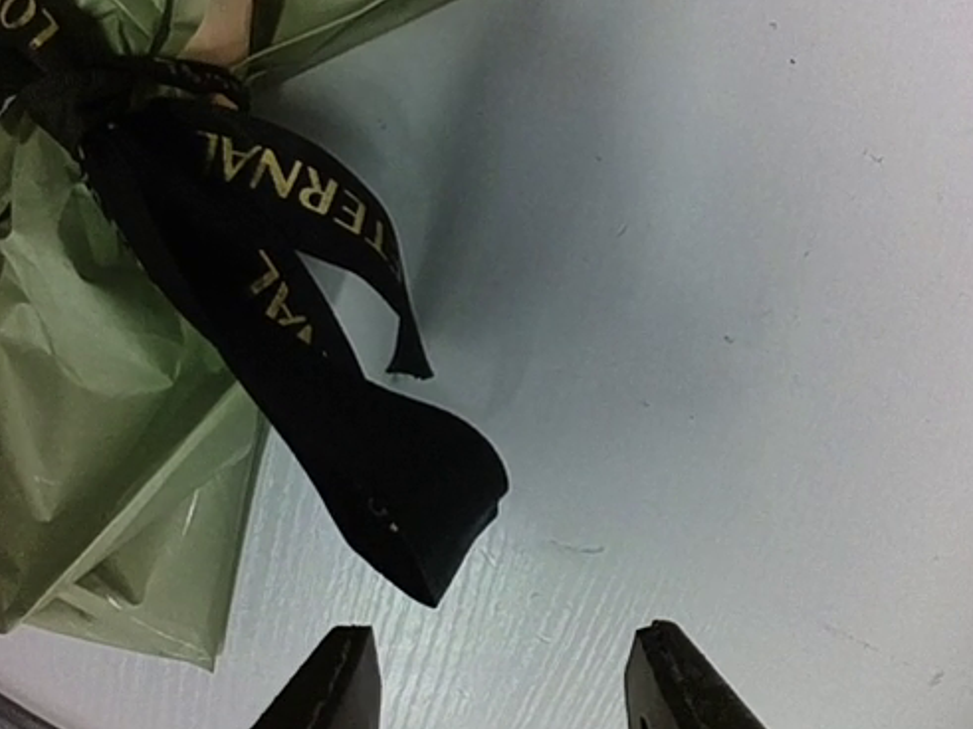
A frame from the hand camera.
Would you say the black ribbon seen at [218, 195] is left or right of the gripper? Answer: Going by the photo, left.
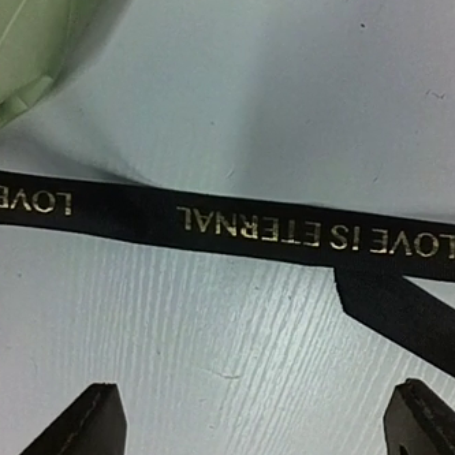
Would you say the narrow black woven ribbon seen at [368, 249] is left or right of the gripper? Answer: Going by the photo, right.
